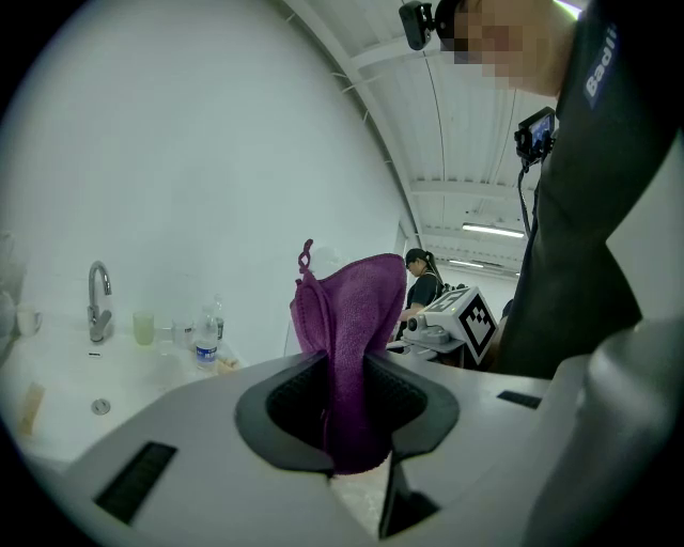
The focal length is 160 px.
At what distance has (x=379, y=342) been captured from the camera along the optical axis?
10.9 centimetres

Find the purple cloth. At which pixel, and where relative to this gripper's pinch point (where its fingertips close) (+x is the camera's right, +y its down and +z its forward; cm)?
[347, 342], offset (-0.5, -0.8, -1.1)

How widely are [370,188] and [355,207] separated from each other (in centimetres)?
39.5

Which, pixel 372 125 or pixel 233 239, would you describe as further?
pixel 372 125

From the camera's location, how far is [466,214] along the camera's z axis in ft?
8.53

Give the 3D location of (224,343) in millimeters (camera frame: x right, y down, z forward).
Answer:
(-480, 293, 539)

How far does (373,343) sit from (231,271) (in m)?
0.74

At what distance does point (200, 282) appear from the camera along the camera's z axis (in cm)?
52.7

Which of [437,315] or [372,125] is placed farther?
[372,125]

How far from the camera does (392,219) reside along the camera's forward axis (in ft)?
7.57

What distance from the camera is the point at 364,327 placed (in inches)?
4.04

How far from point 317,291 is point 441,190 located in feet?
8.98

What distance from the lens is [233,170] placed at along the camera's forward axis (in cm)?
54.8

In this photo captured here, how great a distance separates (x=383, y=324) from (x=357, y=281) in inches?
1.45

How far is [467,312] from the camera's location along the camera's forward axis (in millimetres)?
140

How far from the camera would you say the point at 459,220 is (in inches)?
114.76

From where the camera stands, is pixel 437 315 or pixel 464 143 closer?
pixel 437 315

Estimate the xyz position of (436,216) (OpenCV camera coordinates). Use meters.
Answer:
(2.015, -1.198, 3.077)
